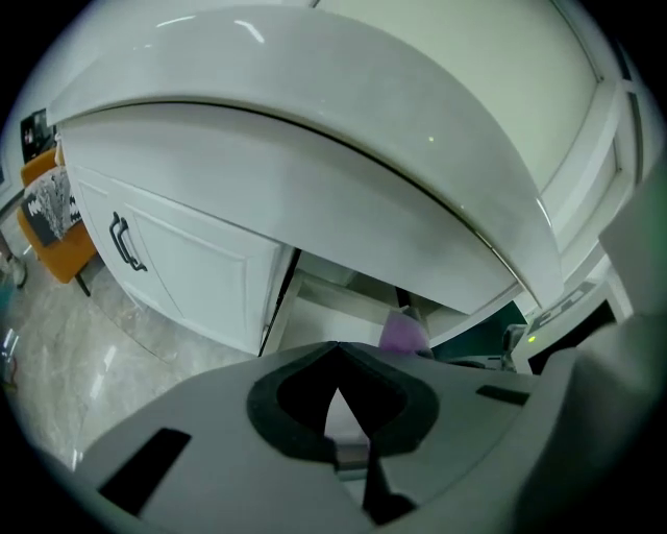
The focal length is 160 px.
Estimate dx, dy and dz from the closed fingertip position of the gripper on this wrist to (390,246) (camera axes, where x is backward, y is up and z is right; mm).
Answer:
(-21, 69, 39)

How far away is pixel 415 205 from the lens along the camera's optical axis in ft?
0.34

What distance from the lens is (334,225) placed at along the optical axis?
4.78 inches

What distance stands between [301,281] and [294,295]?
0.03m

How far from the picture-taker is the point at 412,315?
173mm

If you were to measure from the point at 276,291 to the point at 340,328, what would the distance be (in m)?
0.12

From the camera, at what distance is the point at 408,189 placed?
9.6 cm

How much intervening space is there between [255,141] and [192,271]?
7.95 inches

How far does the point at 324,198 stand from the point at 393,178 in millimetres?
49

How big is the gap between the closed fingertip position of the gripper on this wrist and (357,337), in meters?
0.17

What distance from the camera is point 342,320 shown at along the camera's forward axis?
10.40 inches

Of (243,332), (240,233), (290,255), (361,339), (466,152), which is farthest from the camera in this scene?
(243,332)

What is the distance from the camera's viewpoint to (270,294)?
20.1 cm

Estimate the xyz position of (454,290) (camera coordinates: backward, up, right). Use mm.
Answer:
(-164, -31, 145)

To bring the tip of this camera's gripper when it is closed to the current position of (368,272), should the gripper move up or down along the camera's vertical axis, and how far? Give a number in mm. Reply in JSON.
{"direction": "up", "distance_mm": 46}

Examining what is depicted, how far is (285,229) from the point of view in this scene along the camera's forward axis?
127mm

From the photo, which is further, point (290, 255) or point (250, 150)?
point (290, 255)

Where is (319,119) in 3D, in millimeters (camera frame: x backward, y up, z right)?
(-73, 86, -10)

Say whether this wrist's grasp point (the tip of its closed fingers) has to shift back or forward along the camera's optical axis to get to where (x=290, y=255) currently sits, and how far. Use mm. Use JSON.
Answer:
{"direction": "forward", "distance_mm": 53}

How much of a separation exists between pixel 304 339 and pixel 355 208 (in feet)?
0.66

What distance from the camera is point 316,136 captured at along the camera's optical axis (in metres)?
0.08

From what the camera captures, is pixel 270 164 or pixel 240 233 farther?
pixel 240 233

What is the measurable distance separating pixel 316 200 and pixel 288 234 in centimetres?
4.0

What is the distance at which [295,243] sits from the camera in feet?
0.45

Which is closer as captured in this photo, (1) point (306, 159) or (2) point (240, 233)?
(1) point (306, 159)

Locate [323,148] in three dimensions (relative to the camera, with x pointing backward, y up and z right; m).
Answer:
(-0.084, 0.072, -0.007)

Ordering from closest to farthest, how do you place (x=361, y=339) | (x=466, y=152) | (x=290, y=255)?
(x=466, y=152) < (x=290, y=255) < (x=361, y=339)
